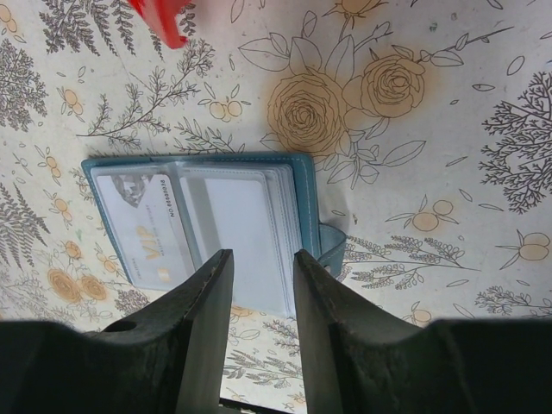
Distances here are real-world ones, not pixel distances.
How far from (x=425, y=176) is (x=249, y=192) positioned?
0.279ft

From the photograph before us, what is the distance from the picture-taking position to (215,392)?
0.102 m

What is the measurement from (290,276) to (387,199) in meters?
0.068

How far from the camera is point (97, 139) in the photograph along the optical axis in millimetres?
237

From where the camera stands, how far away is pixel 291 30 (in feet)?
0.541

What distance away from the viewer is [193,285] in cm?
10.1

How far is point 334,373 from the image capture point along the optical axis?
6.2 centimetres

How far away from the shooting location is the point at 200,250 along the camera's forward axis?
230 millimetres

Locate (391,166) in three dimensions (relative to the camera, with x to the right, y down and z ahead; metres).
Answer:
(0.054, -0.019, 0.177)

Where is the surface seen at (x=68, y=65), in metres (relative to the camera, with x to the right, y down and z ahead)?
(-0.124, -0.085, 0.218)

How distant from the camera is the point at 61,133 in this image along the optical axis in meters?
0.247

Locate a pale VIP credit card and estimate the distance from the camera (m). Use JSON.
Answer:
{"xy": [149, 228], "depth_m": 0.239}

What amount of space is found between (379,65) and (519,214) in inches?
3.53

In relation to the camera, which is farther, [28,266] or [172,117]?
[28,266]

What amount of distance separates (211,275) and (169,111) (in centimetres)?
13.0

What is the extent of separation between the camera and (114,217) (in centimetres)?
24.3

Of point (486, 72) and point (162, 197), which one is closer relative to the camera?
point (486, 72)

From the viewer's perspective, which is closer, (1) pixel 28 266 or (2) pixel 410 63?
(2) pixel 410 63
